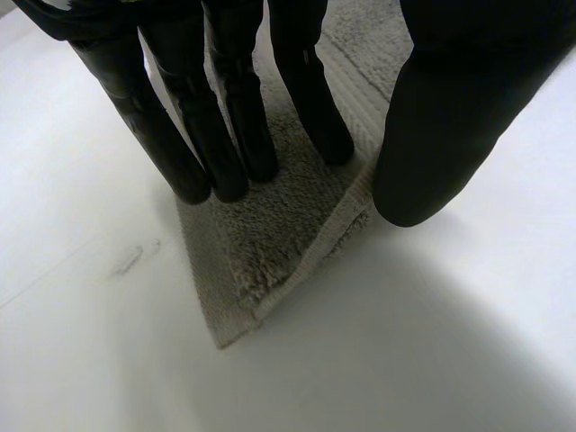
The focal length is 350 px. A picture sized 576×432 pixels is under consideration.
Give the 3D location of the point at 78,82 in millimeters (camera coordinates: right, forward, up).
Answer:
(-155, 258, 101)

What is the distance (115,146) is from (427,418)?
0.638ft

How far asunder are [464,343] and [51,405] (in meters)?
0.142

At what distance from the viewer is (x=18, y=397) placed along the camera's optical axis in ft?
0.430

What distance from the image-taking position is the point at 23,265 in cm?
17.2

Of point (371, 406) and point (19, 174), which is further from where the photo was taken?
point (19, 174)

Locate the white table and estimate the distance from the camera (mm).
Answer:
(82, 325), 141 mm

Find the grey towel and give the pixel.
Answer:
[271,253]

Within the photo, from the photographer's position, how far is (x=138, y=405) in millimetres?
118

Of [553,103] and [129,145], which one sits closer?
[553,103]

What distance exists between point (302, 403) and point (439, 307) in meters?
0.051

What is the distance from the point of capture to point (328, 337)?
0.111 meters

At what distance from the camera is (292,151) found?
0.510 feet

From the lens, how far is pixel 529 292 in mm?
104

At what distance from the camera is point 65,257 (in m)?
0.165

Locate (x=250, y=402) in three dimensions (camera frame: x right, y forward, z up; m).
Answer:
(-0.012, 0.109, -0.057)

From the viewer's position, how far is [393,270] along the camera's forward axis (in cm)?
11.5

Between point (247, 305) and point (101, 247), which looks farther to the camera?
point (101, 247)

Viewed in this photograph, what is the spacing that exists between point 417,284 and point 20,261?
0.609 ft
